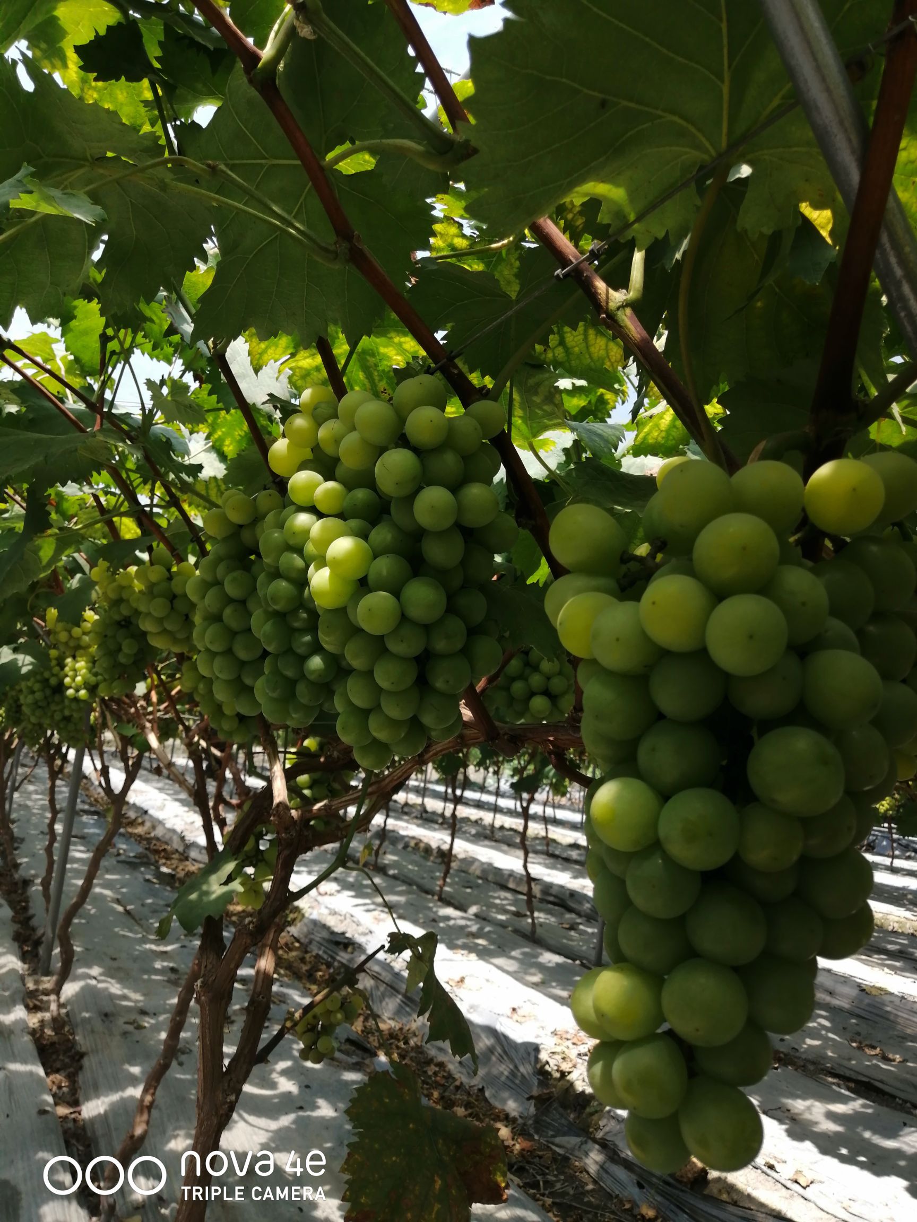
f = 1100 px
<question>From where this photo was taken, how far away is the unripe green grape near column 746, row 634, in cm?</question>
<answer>29 cm.</answer>
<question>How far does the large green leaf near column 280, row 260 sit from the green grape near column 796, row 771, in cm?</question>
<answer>37 cm or so.</answer>
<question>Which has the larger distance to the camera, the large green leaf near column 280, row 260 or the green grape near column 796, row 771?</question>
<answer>The large green leaf lies farther out.</answer>
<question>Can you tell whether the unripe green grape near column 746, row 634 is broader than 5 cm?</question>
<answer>No.</answer>
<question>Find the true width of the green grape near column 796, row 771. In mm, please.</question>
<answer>Probably around 23 mm.</answer>
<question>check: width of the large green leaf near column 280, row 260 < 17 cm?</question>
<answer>Yes.</answer>
